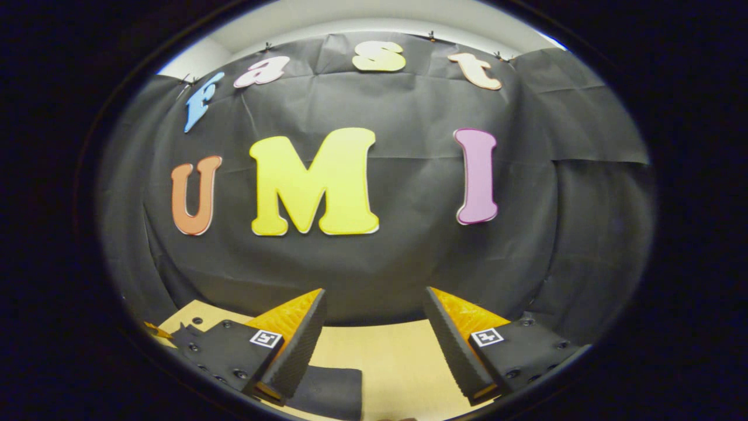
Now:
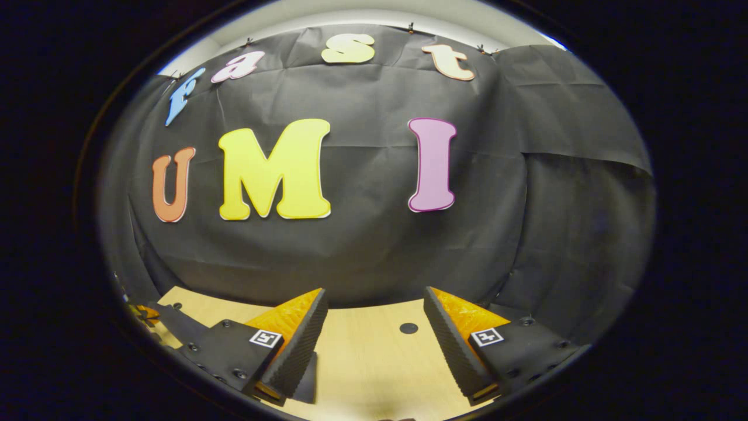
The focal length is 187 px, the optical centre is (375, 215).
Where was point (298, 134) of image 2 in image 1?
[341, 144]
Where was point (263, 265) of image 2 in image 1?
[302, 282]
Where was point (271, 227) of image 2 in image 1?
[311, 243]
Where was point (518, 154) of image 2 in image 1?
[548, 162]
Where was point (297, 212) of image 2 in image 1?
[342, 228]
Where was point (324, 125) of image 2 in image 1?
[368, 135]
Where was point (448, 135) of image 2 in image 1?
[490, 146]
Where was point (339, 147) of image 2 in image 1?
[384, 158]
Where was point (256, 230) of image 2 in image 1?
[295, 246]
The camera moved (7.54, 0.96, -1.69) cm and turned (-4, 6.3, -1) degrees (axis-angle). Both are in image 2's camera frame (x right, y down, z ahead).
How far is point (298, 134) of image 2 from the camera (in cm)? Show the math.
Match in image 1: (341, 144)
Lens distortion: too large to triangulate
Depth ≈ 43.6 cm
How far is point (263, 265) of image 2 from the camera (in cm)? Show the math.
Match in image 1: (302, 282)
Lens distortion: too large to triangulate
Depth ≈ 48.2 cm
